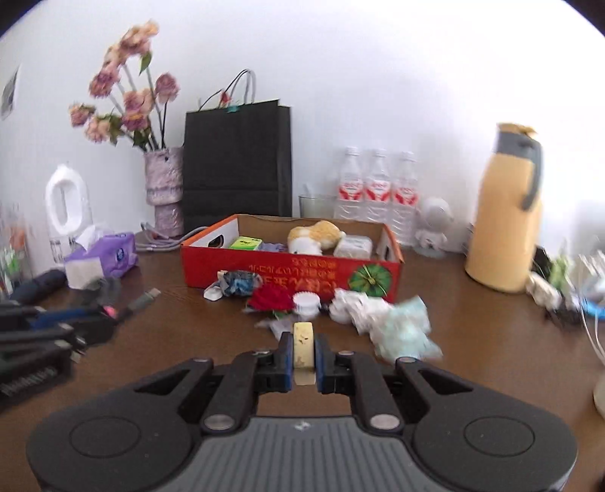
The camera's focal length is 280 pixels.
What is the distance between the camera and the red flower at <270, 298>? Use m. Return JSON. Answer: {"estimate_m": 0.355}
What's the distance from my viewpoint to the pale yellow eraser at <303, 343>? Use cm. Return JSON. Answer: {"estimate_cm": 11.8}
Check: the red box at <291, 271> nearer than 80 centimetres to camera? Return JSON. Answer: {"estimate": true}
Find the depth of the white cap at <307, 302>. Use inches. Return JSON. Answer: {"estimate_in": 14.3}
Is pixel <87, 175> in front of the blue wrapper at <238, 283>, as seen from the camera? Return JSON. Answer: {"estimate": false}
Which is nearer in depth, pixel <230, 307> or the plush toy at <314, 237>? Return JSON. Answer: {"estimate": "pixel <230, 307>"}
